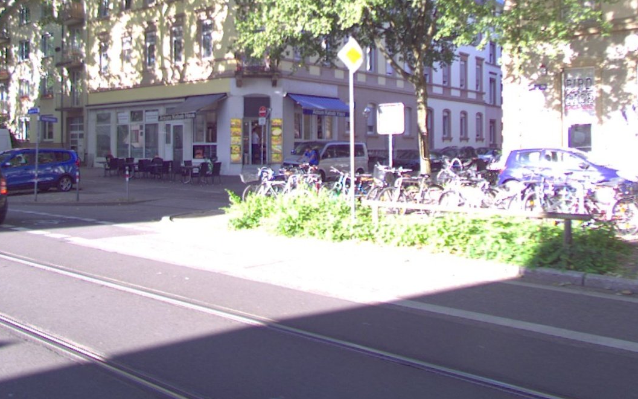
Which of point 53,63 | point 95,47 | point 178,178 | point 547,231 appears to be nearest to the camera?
point 547,231

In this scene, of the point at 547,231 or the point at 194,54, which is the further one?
the point at 194,54

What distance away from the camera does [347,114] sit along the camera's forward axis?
31994 millimetres

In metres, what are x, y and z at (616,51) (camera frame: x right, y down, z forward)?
(9.06, -4.43, 18.82)

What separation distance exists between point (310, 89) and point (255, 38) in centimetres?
1308

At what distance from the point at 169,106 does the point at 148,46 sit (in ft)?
13.8

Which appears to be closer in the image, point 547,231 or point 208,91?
point 547,231

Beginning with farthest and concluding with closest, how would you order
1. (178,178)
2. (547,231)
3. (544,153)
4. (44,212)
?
(178,178) → (544,153) → (44,212) → (547,231)

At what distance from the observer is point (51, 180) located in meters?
21.8

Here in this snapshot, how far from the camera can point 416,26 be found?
24333mm

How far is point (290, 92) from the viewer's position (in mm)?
29773

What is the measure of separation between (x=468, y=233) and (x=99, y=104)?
32012 mm

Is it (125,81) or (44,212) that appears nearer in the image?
(44,212)

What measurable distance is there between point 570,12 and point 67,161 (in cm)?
1842

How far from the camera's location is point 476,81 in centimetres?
4825

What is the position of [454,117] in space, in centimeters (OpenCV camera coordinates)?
(992, -594, 4498)

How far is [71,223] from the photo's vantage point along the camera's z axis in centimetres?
1234

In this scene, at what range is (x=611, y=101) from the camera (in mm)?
19040

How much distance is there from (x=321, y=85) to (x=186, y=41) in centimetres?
757

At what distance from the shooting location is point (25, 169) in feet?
68.1

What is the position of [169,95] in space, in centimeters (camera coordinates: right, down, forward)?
(-819, -549, 3191)

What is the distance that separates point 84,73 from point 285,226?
31648 millimetres

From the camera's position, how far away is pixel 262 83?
29368 millimetres
